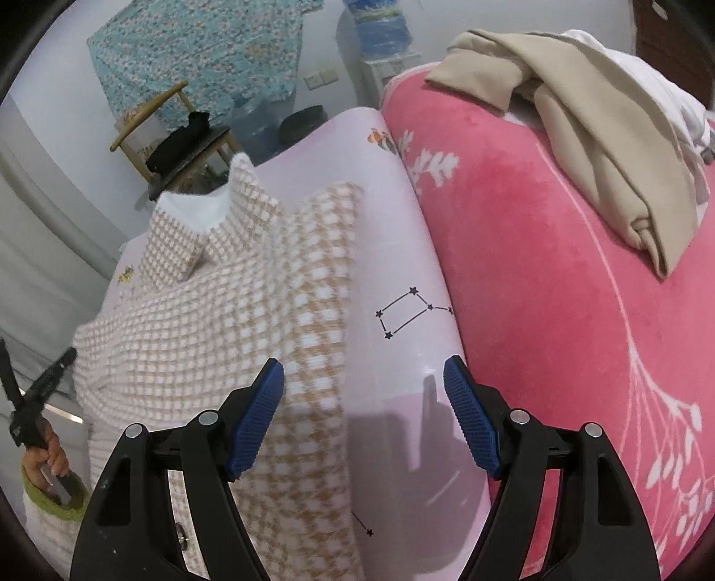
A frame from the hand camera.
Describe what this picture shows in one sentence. A gripper with blue-padded fingers is over a checked beige-and-white garment spread on a pale sheet, beside a deep pink blanket with beige and white cloth on top, while another gripper and a person's hand appear at the left.
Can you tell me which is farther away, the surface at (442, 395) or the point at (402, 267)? The point at (402, 267).
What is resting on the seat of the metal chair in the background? The chair has a wooden frame rather than a metal one, and a black item is resting on it.
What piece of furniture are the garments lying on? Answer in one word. Bed
